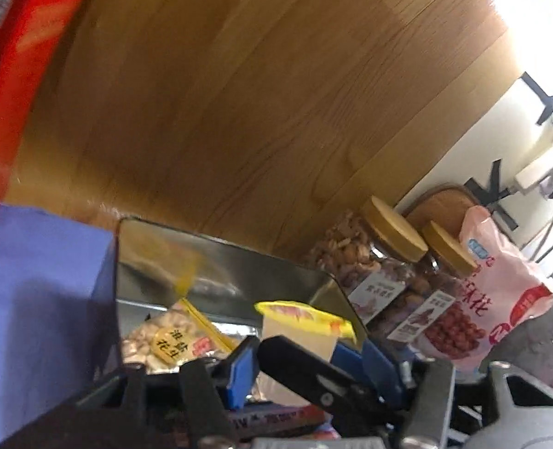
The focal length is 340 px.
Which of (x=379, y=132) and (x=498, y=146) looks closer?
(x=379, y=132)

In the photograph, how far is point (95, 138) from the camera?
263 mm

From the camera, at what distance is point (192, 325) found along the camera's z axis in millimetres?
234

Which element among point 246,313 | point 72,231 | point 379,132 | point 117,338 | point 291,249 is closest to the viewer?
point 117,338

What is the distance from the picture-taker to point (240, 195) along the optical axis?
0.35 m

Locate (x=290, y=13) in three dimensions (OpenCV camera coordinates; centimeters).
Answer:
(0.6, -16.8, 23.5)

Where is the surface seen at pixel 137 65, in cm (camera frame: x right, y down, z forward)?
(-11.3, -12.8, 23.6)

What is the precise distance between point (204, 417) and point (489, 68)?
39.9 centimetres

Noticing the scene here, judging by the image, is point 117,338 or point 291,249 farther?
point 291,249

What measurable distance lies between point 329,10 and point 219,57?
0.312 feet

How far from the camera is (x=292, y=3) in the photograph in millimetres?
229

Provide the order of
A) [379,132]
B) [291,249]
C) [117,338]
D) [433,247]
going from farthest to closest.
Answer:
[291,249] → [433,247] → [379,132] → [117,338]

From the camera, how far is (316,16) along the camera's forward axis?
0.24 meters

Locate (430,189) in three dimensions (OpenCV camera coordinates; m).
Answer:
(0.192, -0.048, 0.398)

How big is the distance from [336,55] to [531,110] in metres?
0.30

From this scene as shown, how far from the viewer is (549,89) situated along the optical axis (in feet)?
1.08

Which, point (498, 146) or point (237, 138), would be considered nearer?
point (237, 138)

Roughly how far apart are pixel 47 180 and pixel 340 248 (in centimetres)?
29.8

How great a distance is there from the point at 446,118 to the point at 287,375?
0.33m

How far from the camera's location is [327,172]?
0.35 meters

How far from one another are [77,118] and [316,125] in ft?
0.71

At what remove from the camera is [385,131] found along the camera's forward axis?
33.2cm

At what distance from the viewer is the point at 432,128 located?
0.34 metres
